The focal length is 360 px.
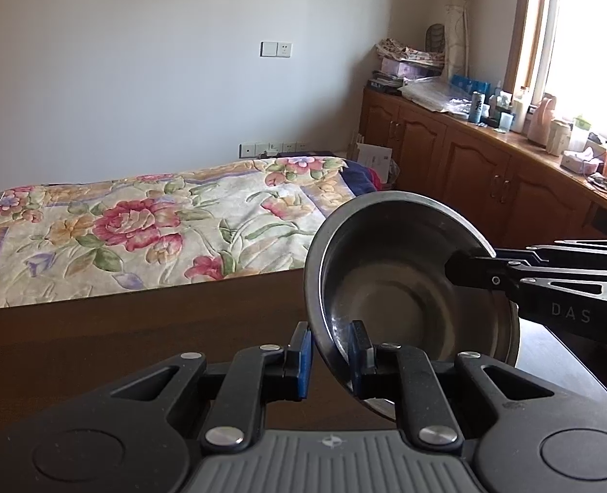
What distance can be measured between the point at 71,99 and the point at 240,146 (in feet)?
3.253

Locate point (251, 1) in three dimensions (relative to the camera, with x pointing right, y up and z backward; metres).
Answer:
(-0.295, 1.258, -1.554)

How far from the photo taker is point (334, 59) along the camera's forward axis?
1881 millimetres

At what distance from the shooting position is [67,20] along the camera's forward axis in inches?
48.79

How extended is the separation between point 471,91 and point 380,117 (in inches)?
21.36

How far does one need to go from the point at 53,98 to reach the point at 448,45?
210.2 centimetres

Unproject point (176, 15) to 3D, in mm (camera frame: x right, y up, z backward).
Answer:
(-654, 1139, -1465)

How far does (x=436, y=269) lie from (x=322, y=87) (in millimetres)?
1973

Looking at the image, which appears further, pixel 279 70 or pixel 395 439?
pixel 279 70

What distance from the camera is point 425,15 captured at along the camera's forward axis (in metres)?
1.877

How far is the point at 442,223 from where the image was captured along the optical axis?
0.658 feet

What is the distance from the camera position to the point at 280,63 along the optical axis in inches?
70.65

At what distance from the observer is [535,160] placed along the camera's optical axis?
1.089m

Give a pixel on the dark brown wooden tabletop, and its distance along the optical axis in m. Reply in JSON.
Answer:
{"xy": [112, 337], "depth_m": 0.291}

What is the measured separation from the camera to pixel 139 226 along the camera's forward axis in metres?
0.934

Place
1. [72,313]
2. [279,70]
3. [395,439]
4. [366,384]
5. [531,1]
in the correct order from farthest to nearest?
[279,70]
[531,1]
[72,313]
[366,384]
[395,439]

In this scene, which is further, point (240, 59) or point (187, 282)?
point (240, 59)

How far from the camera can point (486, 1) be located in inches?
56.51
